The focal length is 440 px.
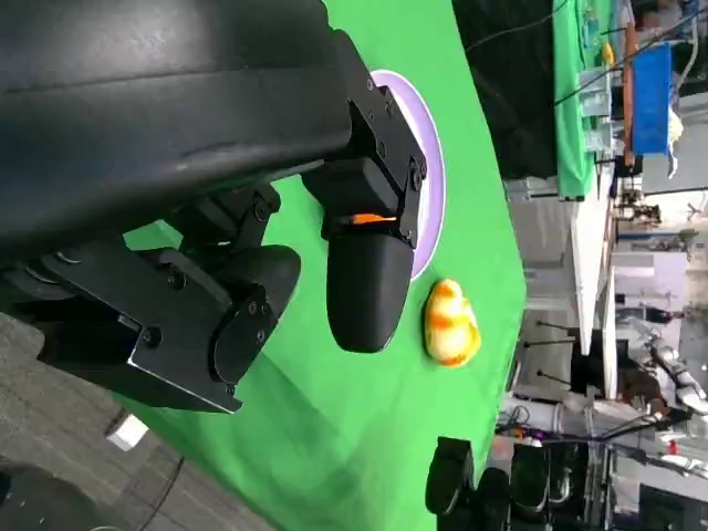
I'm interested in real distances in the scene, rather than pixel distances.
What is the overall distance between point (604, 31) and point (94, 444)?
66.01 inches

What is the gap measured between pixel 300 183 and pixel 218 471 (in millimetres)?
203

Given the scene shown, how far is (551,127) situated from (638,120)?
11.17 inches

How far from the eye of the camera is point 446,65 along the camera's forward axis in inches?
21.82

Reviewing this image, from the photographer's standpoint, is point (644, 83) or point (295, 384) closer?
point (295, 384)

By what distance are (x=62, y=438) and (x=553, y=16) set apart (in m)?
1.292

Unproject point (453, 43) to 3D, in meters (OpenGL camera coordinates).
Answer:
(0.124, 0.299, -0.576)

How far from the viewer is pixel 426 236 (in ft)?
1.536

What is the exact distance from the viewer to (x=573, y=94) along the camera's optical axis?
984 millimetres

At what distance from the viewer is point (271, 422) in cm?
29.8

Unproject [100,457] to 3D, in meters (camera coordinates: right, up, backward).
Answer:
(-0.497, -0.366, -0.824)

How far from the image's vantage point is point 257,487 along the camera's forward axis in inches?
11.27

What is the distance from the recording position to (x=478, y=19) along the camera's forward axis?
982 millimetres

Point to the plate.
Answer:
(431,178)

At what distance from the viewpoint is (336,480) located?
35.9 cm

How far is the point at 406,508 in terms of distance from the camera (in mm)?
460

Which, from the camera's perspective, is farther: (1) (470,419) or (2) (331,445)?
(1) (470,419)

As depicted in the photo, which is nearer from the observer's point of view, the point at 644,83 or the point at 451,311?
the point at 451,311
